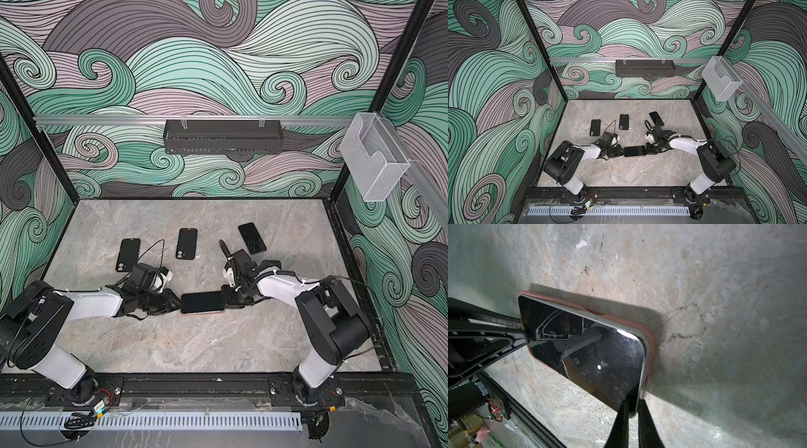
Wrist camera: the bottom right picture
> The pink phone case at (x=652, y=343) relative to the end effector axis, up/down, as seen from the wrist camera? In centimetres, please.
4 centimetres up.
> Whether the pink phone case at (x=652, y=343) is to the gripper's right. Yes or no?
Yes.
